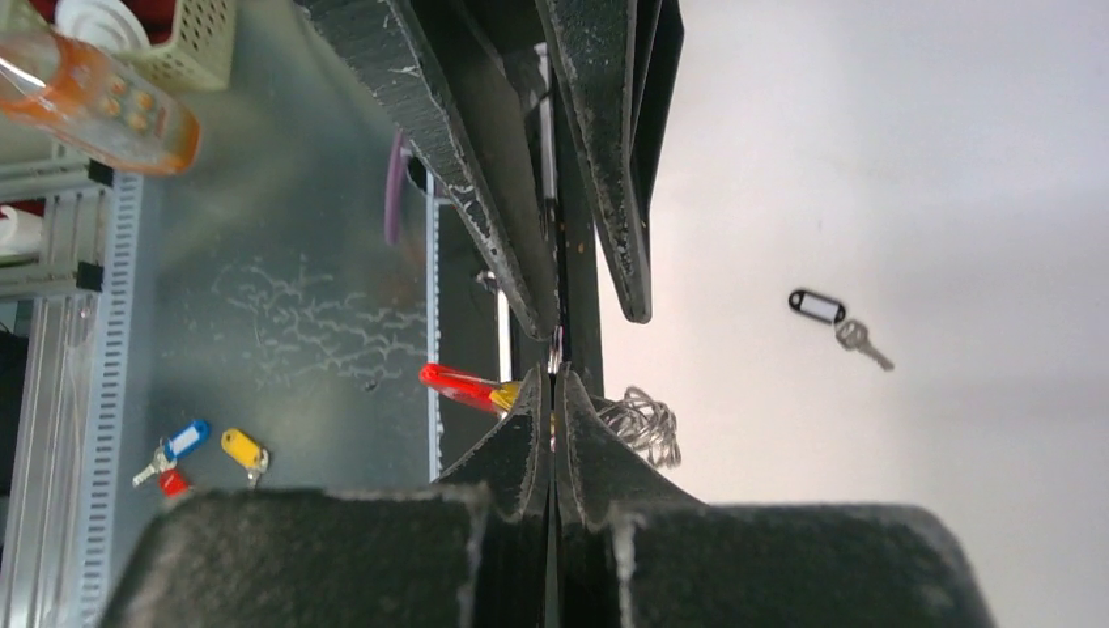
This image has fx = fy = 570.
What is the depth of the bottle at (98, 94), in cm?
52.7
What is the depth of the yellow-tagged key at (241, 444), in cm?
58.1
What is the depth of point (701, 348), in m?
0.50
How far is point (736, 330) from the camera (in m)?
0.50
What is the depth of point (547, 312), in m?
0.13
